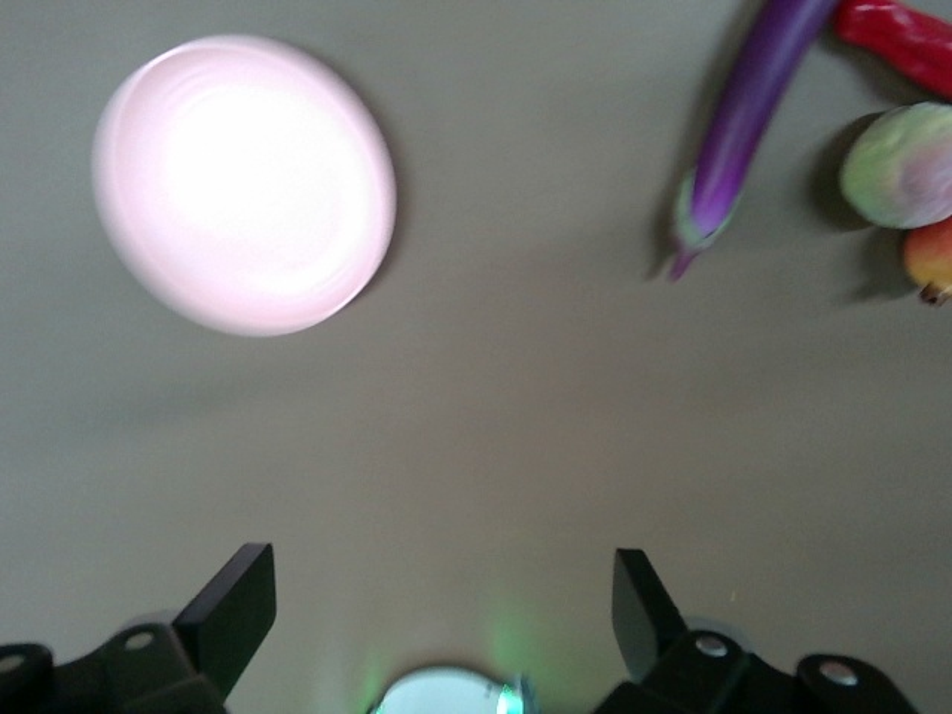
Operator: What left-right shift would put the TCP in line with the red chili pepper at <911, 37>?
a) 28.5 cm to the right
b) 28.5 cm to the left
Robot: a
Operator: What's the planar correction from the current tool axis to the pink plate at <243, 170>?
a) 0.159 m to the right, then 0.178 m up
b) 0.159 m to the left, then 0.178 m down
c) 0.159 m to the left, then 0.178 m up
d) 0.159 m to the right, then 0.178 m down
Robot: c
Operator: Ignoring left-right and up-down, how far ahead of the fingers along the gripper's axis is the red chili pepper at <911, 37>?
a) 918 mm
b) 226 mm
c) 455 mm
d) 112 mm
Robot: b
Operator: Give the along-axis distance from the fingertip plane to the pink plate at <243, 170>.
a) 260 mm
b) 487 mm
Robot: a
